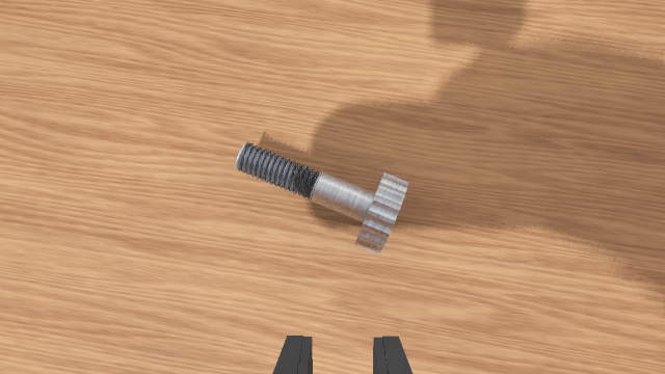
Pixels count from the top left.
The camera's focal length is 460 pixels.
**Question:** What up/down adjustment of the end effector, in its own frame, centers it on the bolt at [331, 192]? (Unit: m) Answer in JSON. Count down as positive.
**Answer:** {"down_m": -0.024}

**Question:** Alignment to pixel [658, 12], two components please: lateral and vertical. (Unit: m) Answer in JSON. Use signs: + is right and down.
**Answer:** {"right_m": 0.177, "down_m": -0.116}

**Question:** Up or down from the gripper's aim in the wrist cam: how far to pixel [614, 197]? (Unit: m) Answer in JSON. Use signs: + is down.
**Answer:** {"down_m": -0.017}

